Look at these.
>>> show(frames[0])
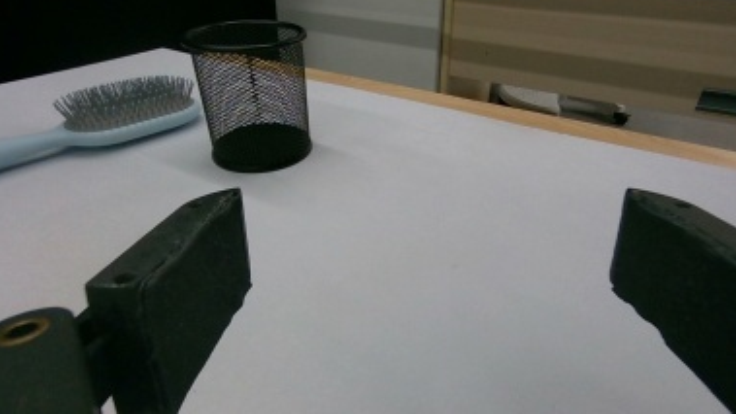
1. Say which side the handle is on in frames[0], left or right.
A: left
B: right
A
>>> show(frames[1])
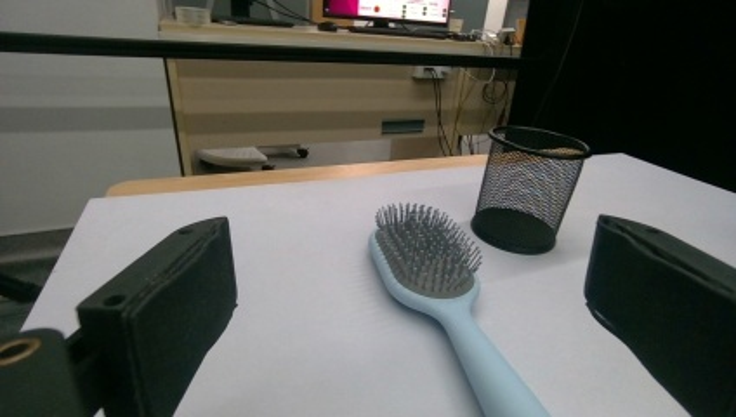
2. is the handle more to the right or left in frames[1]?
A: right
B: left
A
